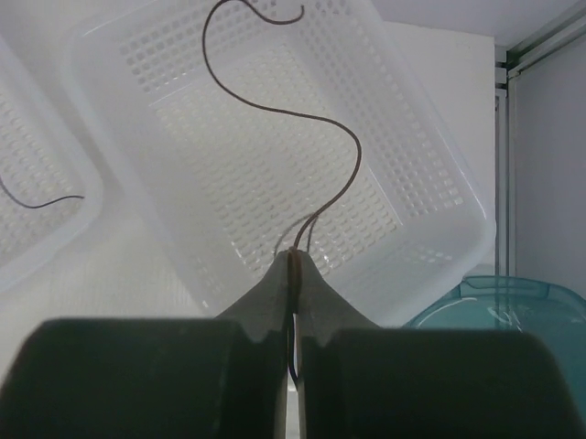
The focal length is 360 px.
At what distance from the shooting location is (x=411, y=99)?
386mm

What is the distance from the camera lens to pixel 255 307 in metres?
0.091

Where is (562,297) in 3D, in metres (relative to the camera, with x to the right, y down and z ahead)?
(0.301, 0.090, 0.410)

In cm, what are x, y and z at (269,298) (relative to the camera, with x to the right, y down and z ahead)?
(-0.8, 2.1, 9.7)

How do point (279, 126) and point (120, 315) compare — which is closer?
point (120, 315)

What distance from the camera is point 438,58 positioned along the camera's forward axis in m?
0.522

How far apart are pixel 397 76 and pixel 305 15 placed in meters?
0.140

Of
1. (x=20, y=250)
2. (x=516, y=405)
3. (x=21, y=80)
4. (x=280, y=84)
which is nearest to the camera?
(x=516, y=405)

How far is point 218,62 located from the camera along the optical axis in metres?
0.434

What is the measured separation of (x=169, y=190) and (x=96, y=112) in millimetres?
124

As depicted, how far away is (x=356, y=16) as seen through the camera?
0.392 metres

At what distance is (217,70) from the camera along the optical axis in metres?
0.439

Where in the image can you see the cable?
[344, 127]

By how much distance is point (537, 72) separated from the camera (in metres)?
0.511

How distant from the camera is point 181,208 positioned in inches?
16.39

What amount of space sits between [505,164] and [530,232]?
0.346 feet

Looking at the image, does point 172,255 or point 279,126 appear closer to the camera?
point 172,255

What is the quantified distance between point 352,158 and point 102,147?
29.0 centimetres
